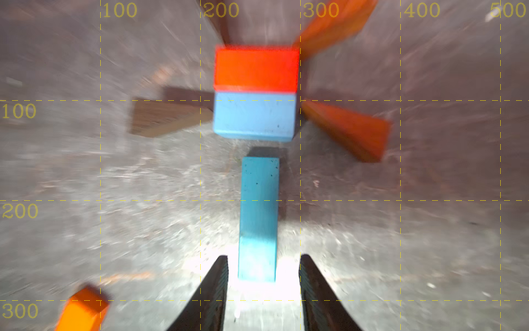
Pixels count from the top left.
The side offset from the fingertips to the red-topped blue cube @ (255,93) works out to 5 mm to the left.
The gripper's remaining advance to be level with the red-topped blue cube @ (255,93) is 74 mm.
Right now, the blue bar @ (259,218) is 49 mm from the gripper tips.
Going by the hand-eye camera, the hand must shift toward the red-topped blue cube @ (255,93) up.
